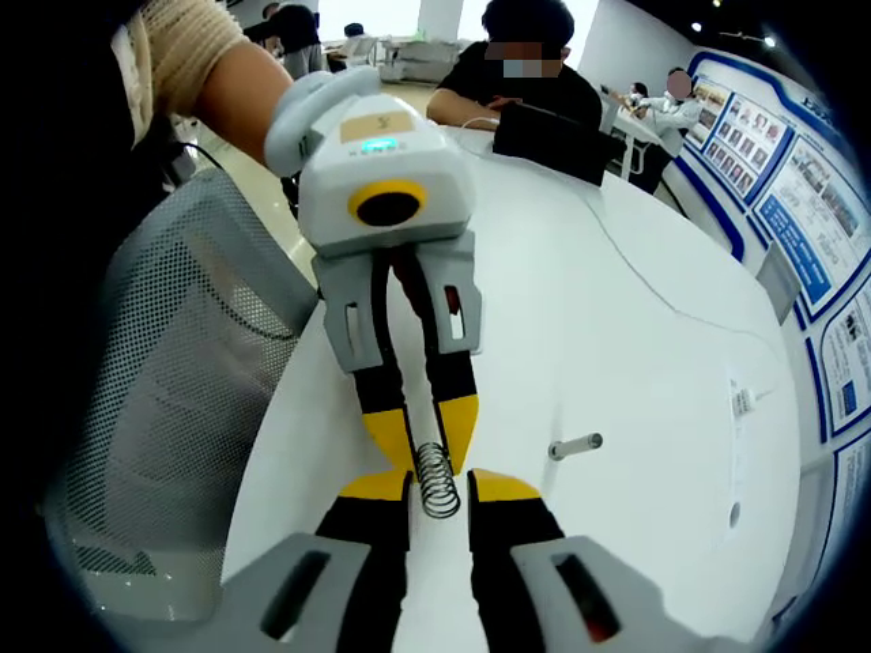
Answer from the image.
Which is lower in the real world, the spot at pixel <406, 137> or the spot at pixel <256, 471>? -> the spot at pixel <256, 471>
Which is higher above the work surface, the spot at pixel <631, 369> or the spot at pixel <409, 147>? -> the spot at pixel <409, 147>
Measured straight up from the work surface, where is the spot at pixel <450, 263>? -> 0.115 m
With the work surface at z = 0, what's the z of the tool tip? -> 0.081 m
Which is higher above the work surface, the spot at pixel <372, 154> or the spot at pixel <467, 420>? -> the spot at pixel <372, 154>
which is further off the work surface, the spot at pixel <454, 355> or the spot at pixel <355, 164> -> the spot at pixel <355, 164>
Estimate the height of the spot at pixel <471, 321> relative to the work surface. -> 0.102 m
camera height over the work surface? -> 0.220 m
